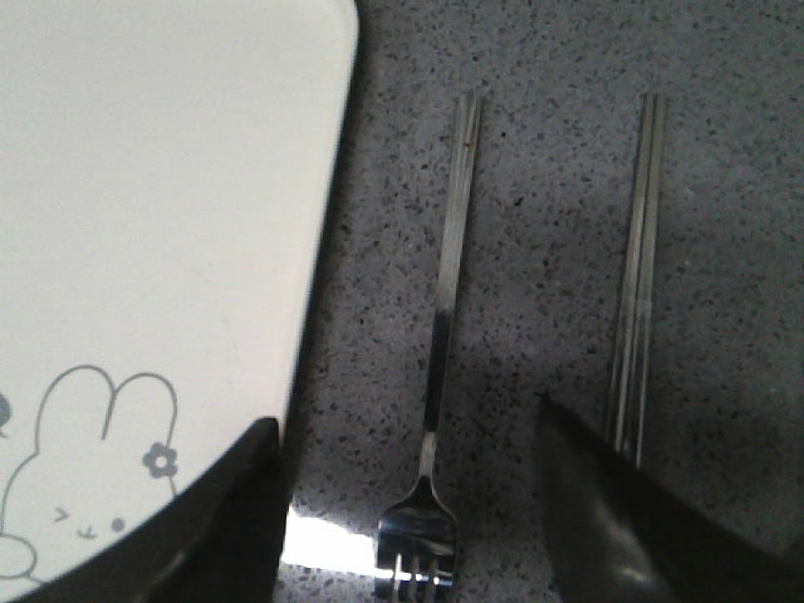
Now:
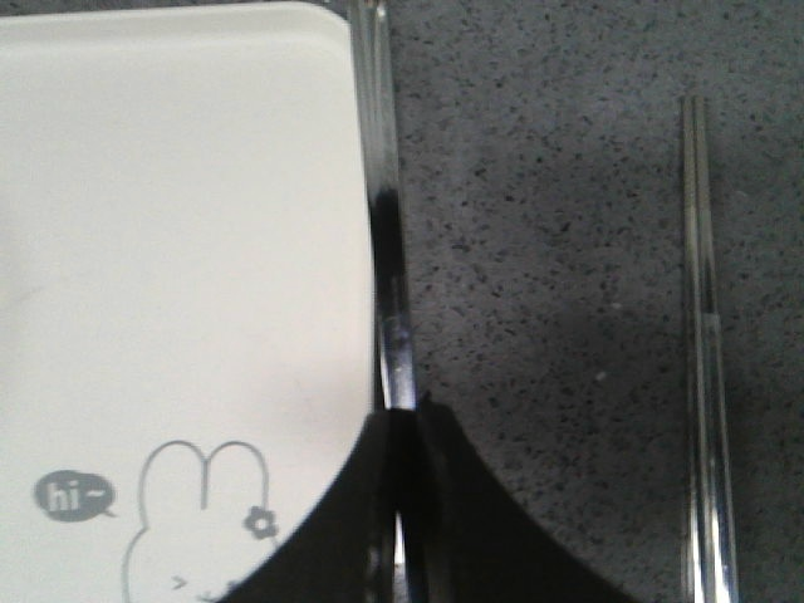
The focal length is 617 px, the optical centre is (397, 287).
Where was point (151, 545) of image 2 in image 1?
[40, 471]
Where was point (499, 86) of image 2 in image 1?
[472, 58]
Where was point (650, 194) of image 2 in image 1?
[603, 180]
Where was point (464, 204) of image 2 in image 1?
[421, 166]
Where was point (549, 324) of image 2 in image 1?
[489, 294]
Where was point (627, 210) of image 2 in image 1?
[579, 193]
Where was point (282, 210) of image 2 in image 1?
[237, 147]
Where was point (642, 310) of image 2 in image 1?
[582, 291]
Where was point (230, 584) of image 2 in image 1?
[115, 523]
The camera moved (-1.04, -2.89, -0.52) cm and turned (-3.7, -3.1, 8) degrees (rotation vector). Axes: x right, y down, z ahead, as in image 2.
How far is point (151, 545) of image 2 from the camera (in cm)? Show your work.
Match in image 1: (40, 471)
Lens distortion: small
Without the rotation = (40, 471) rotated by (3.7, 3.1, -8) degrees = (114, 467)
Shift in y = 467 − 545 = -78 px
Pixels from centre = 467 − 287 = 180 px
Depth = (focal length × move down − pixels from centre × move ahead) ÷ shift = (617 × (-2.89) − 180 × (-0.52)) ÷ (-78) = (-1783.13 − (-93.6)) ÷ (-78) = -1689.53 ÷ (-78) = 21.7 cm
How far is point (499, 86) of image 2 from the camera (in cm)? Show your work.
Match in image 1: (472, 58)
Lens distortion: small
Without the rotation = (472, 58) rotated by (3.7, 3.1, -8) degrees = (472, -1)
Shift in y = -1 − 86 = -87 px
Pixels from centre = -1 − 287 = -288 px
Depth = (focal length × move down − pixels from centre × move ahead) ÷ shift = (617 × (-2.89) − (-288) × (-0.52)) ÷ (-87) = (-1783.13 − 149.76) ÷ (-87) = -1932.89 ÷ (-87) = 22.2 cm
